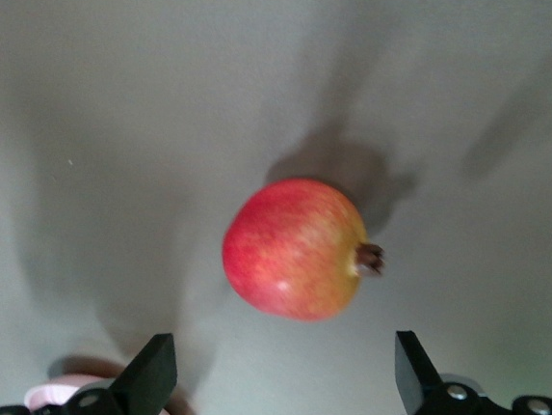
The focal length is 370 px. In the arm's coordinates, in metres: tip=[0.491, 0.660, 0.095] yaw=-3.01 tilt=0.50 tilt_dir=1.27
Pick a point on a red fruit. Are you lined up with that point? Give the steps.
Red fruit: at (299, 250)
Where the gripper would land: (295, 309)
Offset right in the image ≈ 0.000 m
Offset up in the image ≈ 0.028 m
Image right, in the arm's axes = (cos(yaw), sin(yaw)) = (cos(-3.01), sin(-3.01)) = (-0.991, -0.131)
Image up, in the arm's axes = (-sin(yaw), cos(yaw)) = (0.131, -0.991)
Move = offset right × image right + offset up × image up = 0.000 × (-0.991, -0.131) + 0.028 × (0.131, -0.991) = (0.004, -0.028) m
Goal = tip + move = (0.491, 0.660) + (0.004, -0.028) = (0.495, 0.632) m
Length of the move = √(0.004² + (-0.028)²) = 0.028 m
Lined up (within 0.02 m)? 0.028 ≥ 0.02, so no
